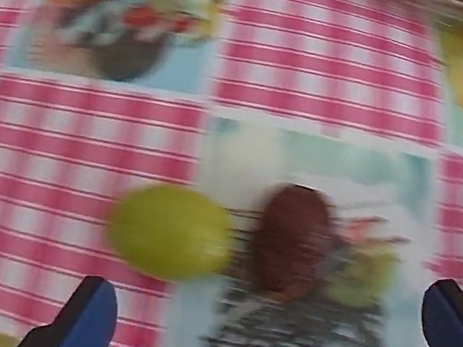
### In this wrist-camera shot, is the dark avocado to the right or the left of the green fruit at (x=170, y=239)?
right

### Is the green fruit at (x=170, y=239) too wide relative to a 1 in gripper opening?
yes

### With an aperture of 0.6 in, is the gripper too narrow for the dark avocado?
yes

